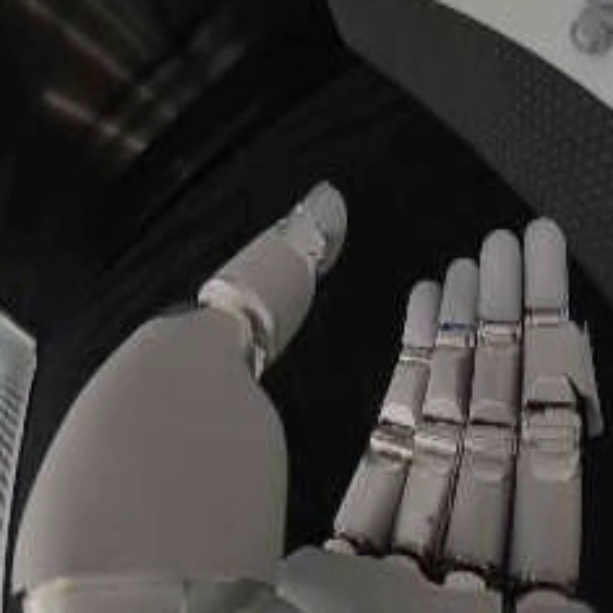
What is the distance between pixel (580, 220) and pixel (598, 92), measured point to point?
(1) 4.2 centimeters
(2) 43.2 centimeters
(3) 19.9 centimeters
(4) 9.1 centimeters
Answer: 4
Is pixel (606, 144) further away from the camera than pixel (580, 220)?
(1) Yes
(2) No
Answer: 2
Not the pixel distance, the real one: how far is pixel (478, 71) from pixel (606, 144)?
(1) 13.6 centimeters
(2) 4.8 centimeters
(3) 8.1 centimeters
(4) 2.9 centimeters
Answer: 1
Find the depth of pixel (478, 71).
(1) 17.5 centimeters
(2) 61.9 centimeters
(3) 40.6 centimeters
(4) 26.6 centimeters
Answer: 4
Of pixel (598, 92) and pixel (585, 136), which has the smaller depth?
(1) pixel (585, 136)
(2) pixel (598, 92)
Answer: 2
